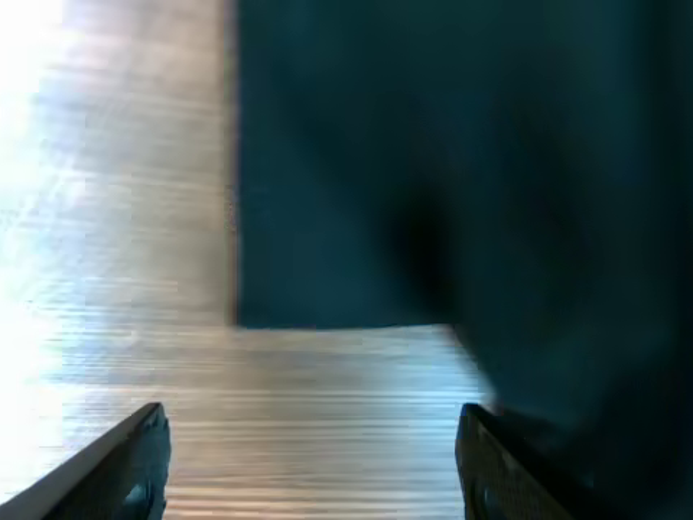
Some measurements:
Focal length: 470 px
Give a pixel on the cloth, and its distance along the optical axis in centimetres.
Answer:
column 504, row 189, 15.4 cm
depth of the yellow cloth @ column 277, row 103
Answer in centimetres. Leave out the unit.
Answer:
No yellow cloth in this image
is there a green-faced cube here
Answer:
No
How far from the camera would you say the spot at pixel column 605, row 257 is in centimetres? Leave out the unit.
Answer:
17.2
